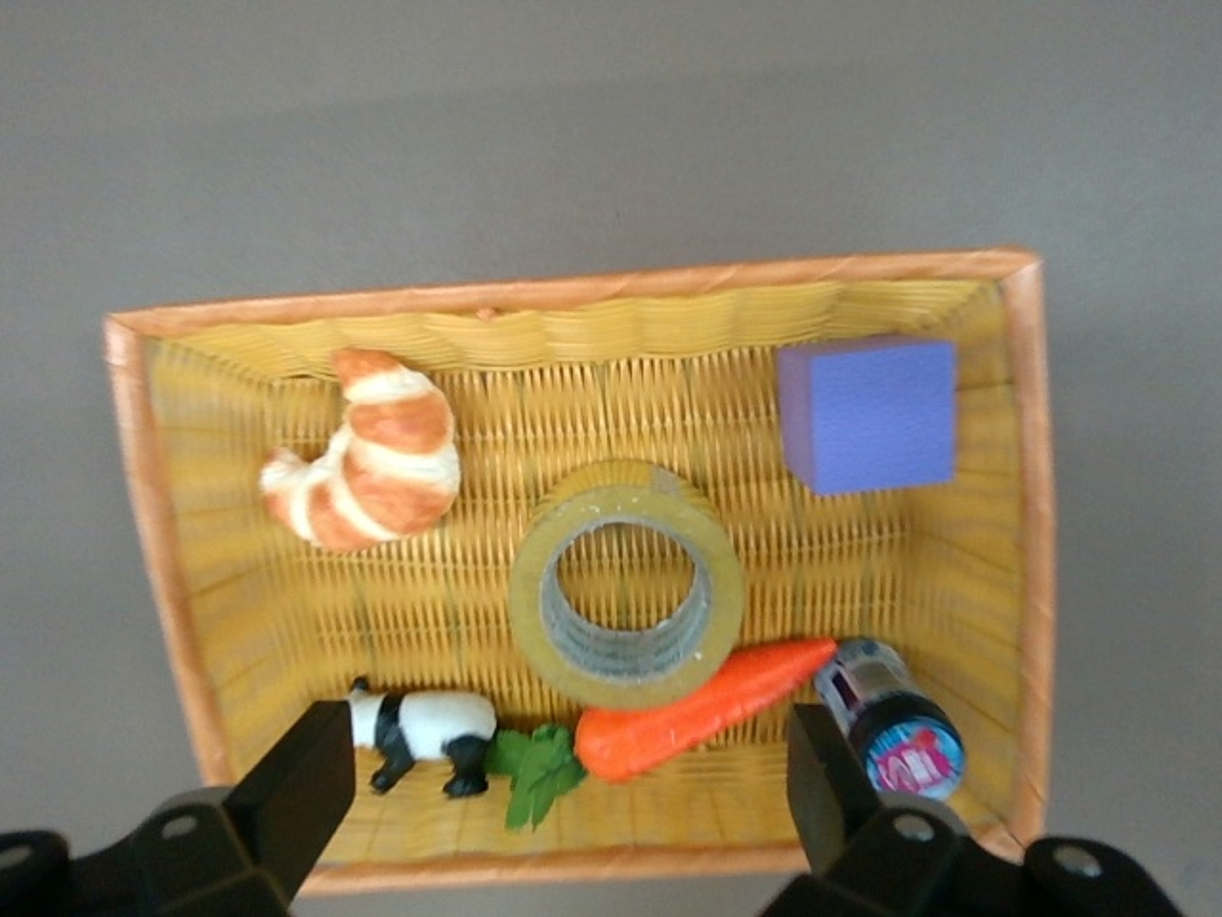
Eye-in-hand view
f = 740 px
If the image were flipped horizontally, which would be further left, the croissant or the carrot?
the carrot
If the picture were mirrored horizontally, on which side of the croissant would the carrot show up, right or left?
left
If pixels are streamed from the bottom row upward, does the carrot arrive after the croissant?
no
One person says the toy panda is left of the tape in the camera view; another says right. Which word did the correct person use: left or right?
left
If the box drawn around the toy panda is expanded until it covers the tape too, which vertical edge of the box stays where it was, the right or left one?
left
